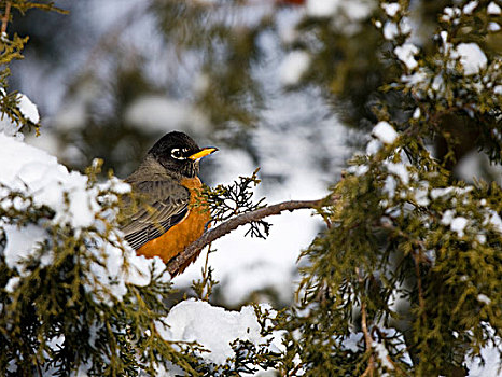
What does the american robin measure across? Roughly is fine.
8 centimeters
